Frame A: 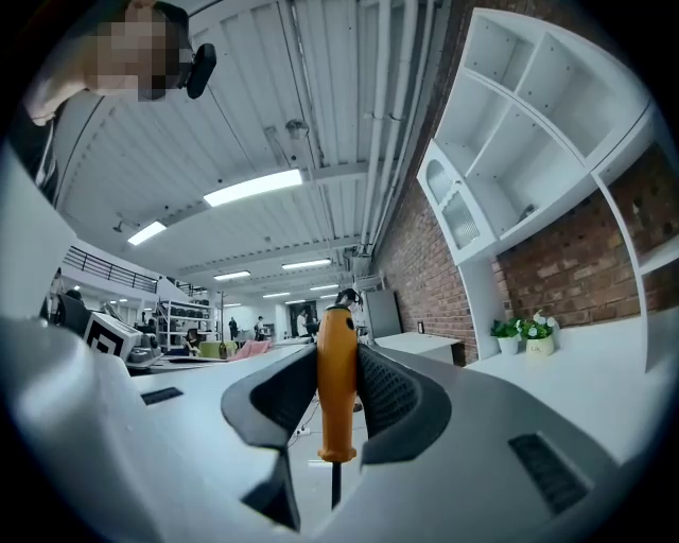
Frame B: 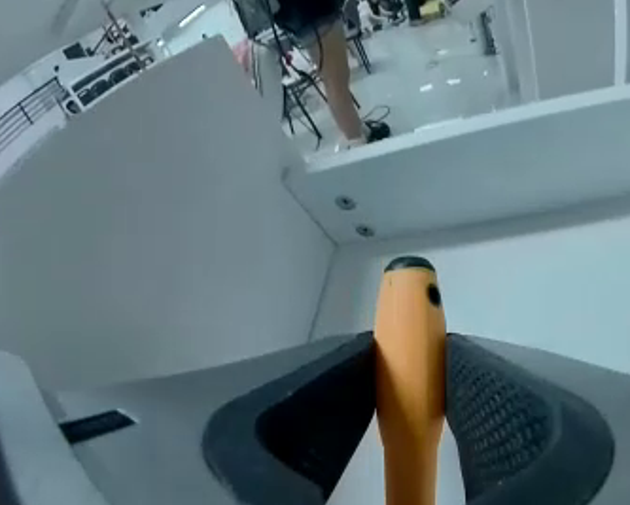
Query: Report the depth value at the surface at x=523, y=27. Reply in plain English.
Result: Looks like 0.55 metres.
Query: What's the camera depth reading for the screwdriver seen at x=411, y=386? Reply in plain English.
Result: 0.10 metres, roughly.
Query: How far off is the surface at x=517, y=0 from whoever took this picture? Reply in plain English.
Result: About 0.50 metres.
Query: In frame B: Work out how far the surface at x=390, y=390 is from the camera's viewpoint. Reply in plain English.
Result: 0.10 metres, roughly.
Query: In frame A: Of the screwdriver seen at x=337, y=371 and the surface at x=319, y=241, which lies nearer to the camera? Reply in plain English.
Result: The screwdriver seen at x=337, y=371 is closer.
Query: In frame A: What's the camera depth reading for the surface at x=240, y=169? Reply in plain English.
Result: Looks like 1.61 metres.
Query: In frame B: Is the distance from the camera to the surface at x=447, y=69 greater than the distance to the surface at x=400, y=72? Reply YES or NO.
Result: NO.
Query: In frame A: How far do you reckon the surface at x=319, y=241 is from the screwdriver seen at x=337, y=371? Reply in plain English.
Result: roughly 3.61 metres
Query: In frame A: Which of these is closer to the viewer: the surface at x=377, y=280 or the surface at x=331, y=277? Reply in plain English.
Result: Going with the surface at x=377, y=280.
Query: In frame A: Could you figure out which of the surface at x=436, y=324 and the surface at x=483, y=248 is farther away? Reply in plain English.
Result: The surface at x=436, y=324 lies farther out.
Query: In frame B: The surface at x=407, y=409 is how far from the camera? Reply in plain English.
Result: Its depth is about 0.10 metres.
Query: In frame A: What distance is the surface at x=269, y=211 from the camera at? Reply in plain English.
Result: That's 2.46 metres.
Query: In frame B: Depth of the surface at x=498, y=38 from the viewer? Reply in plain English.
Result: Somewhere near 0.94 metres.
